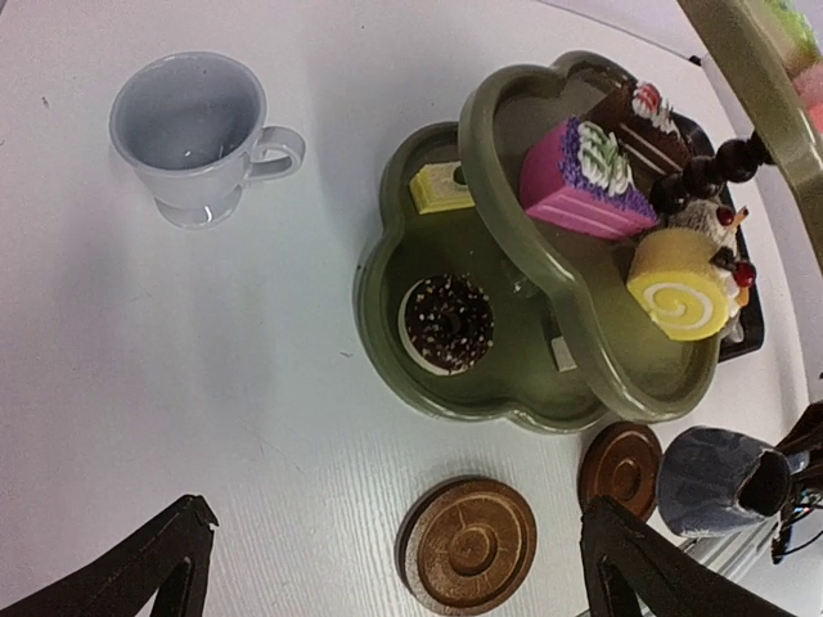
After turning this image a quarter turn clockwise, is the yellow roll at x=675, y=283 above or below the pale bluish cup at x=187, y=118?
A. above
B. below
B
In Hebrew reading order, which of the pale bluish cup or the yellow roll would be read first?
A. the pale bluish cup
B. the yellow roll
B
